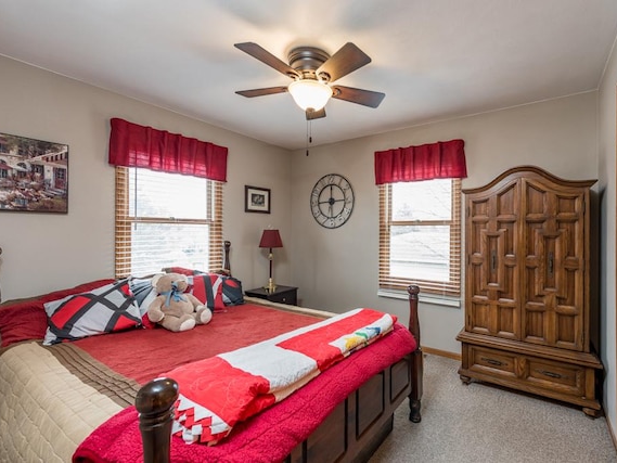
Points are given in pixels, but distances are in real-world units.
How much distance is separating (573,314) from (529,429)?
944 millimetres

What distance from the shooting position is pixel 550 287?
8.68 ft

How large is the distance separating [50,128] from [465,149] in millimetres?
3805

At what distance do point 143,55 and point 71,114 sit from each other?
0.89 meters

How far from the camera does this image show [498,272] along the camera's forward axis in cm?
285

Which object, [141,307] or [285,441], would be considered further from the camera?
[141,307]

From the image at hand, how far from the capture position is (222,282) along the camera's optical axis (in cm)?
321

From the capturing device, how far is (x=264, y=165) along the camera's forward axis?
176 inches

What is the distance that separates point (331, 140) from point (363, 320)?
280 cm

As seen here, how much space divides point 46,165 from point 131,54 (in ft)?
3.59

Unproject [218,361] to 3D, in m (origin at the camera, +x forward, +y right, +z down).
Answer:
(1.44, -0.40, 0.57)

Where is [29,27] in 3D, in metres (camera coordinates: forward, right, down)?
(2.02, -1.73, -1.26)

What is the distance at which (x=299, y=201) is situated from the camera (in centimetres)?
479

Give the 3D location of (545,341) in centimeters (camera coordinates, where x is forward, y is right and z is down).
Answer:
(266, 194, 90)

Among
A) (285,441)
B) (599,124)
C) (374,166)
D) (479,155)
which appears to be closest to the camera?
(285,441)

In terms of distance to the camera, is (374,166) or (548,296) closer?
(548,296)

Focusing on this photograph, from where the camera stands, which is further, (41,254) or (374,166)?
(374,166)

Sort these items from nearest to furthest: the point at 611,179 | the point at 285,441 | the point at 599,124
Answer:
the point at 285,441
the point at 611,179
the point at 599,124

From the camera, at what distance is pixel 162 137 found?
3210mm

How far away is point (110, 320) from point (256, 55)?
6.56ft

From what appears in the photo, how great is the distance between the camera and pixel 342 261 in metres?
4.37

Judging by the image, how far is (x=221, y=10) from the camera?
1.84 meters

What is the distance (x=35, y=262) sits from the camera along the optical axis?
249 cm
